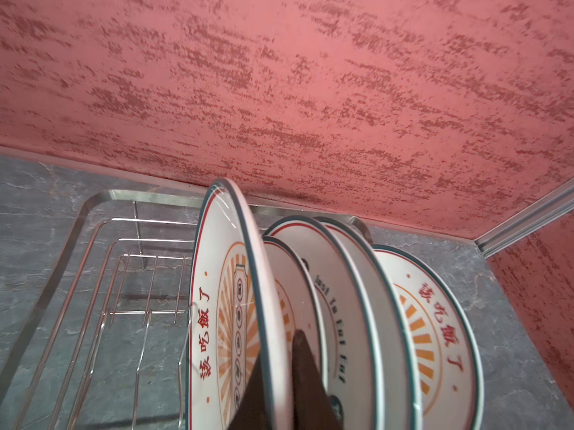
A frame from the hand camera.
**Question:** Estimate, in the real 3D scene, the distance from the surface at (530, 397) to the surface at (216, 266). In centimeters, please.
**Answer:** roughly 51.3 centimeters

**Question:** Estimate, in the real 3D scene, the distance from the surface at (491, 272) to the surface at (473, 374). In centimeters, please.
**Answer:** roughly 45.7 centimeters

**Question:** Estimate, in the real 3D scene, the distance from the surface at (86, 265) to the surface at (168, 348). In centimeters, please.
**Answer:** roughly 13.8 centimeters

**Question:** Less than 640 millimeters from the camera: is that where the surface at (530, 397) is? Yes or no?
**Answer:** yes

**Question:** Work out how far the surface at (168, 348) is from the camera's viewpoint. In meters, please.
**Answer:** roughly 0.266 meters

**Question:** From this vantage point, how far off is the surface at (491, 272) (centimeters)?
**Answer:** roughly 52.1 centimeters

